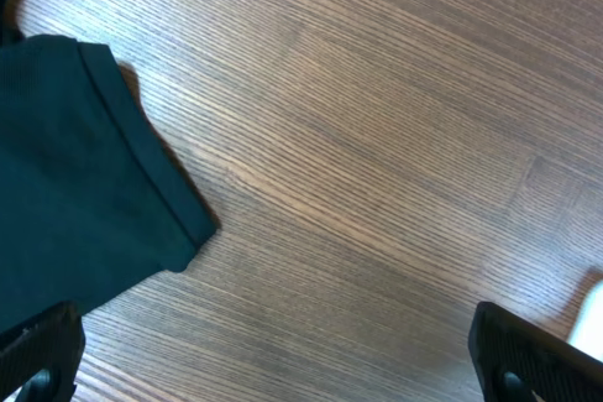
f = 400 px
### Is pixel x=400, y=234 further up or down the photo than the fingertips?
In the photo, pixel x=400, y=234 appears further up.

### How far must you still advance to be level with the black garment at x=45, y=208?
11.1 cm in the pointing direction.

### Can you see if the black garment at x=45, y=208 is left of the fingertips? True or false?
True

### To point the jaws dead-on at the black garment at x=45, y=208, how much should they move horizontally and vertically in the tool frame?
It's 12.3 cm left and 3.3 cm down.

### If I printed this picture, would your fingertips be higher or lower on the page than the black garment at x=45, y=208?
The fingertips are lower in the picture.

